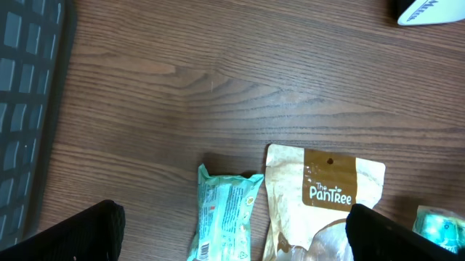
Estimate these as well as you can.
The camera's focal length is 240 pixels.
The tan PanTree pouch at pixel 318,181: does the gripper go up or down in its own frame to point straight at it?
Shift down.
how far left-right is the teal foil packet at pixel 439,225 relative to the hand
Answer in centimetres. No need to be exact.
Should be 22 centimetres to the right.
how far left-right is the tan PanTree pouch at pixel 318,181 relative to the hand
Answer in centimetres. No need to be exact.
Should be 10 centimetres to the right.
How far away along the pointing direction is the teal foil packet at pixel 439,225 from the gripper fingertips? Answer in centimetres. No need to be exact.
11 centimetres more.
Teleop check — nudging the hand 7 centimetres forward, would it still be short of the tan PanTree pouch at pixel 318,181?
Yes.
